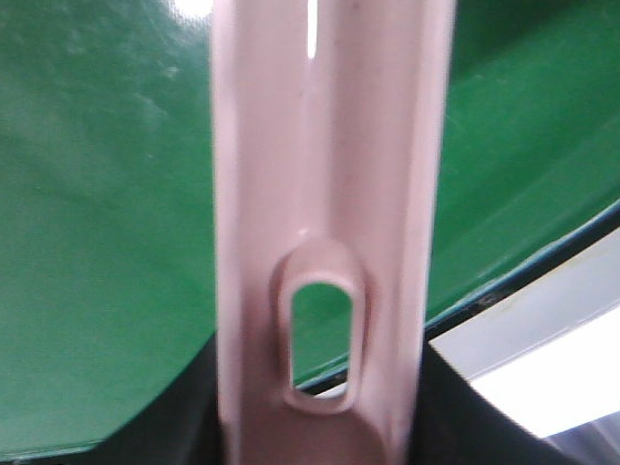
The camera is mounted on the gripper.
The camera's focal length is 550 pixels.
> What is the Euclidean distance between the surface at (515,32) and the surface at (538,373), in inches? Format: JSON
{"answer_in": 5.3}
> What's the distance to the surface at (515,32) from the camera position, in inches? Format: JSON
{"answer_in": 6.5}
> I need to know if the surface at (91,302) is closer than 19 inches to the camera. Format: JSON
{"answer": true}
> Give me the depth of the surface at (464,431). I need it in inches. Format: JSON
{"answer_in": 2.9}
> What's the depth to the surface at (538,373), in inches? Format: JSON
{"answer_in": 8.8}
